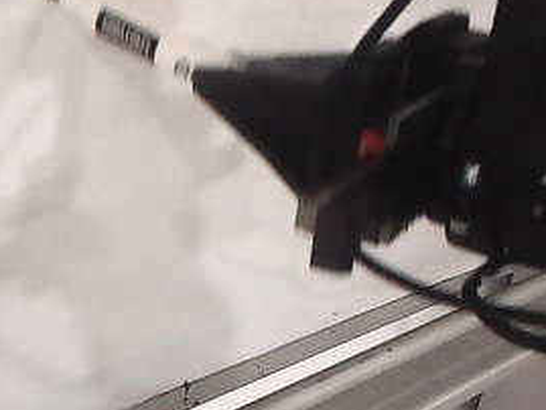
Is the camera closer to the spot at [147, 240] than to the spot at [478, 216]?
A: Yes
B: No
B

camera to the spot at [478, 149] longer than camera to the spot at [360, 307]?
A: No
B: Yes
A

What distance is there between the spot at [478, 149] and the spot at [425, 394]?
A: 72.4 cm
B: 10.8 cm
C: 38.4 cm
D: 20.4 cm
C

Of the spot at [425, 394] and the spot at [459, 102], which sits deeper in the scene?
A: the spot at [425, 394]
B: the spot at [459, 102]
A

